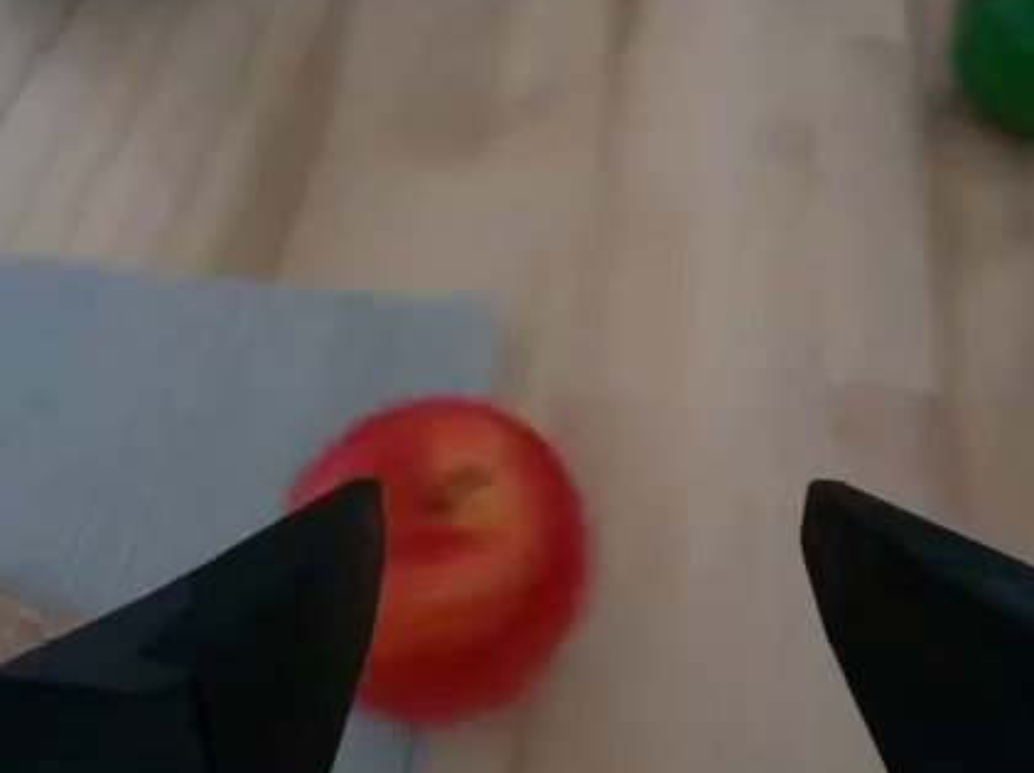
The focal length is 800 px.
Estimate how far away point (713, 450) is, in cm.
27.1
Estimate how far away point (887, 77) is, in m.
0.36
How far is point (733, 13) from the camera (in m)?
0.38
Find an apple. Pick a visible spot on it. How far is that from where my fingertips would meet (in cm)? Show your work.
Where the fingertips would meet: pixel (609, 524), depth ≈ 11.0 cm
Apple: pixel (445, 553), depth ≈ 18.2 cm
Forward = object depth − fingertip depth = 18.2 − 11.0 = 7.2 cm
Right of the fingertips ≈ -3.1 cm
Down from the fingertips ≈ 1.9 cm
Distance = √(forward² + right² + down²) = √(7.2² + (-3.1)² + 1.9²) = 8.1 cm
